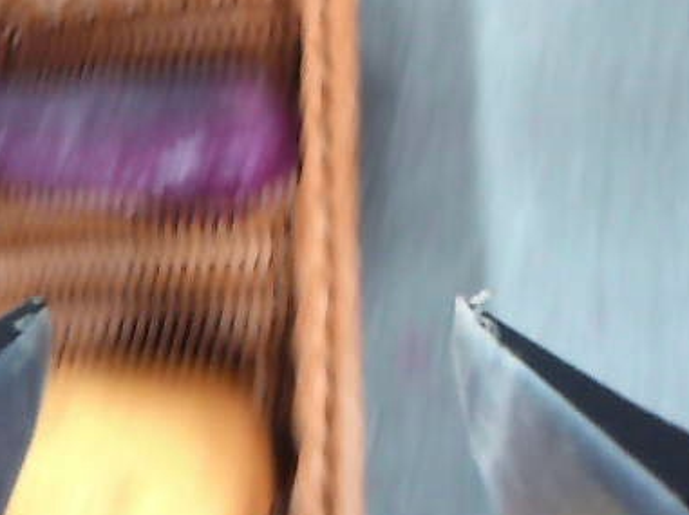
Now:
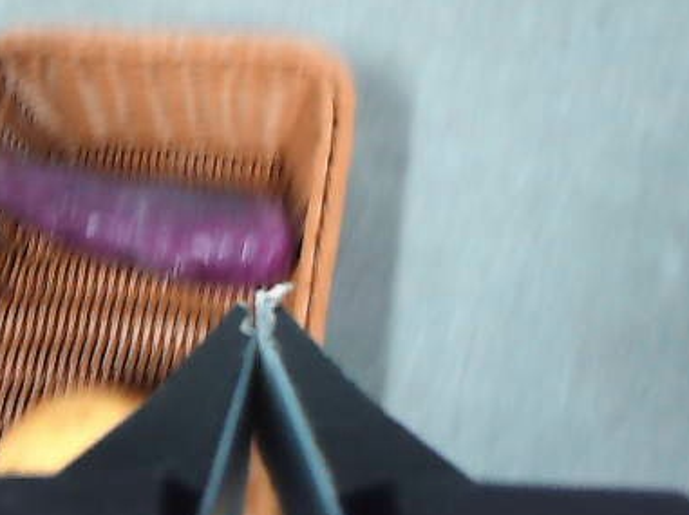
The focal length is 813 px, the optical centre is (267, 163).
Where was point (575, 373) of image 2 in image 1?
out of view
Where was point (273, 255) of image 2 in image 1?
[261, 155]
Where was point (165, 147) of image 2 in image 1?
[131, 8]
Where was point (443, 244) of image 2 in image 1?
[542, 61]
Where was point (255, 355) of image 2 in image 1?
on the gripper
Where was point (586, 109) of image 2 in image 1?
out of view
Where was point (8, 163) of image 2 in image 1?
out of view
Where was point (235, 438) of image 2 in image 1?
on the gripper
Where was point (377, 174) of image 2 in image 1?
out of view
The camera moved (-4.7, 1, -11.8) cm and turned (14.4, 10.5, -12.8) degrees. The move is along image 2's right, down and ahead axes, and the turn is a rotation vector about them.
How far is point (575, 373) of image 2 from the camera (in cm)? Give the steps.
In image 1: out of view, so can't triangulate
Estimated depth ≈ 34.8 cm
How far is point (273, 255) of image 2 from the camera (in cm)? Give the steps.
In image 1: (261, 155)
Lens distortion: small
Corrected for the turn = (261, 155) rotated by (-14.4, -10.5, 12.8) degrees = (87, 345)
Shift in x = 87 - 273 = -186 px
Pixels from centre = 87 - 267 = -180 px
Depth = (focal length × move right - pixels from centre × move ahead) / shift = (813 × (-4.7) - (-180) × (-11.8)) / (-186) = (-3821.1 - 2124) / (-186) = -5945.1 / (-186) = 32.0 cm
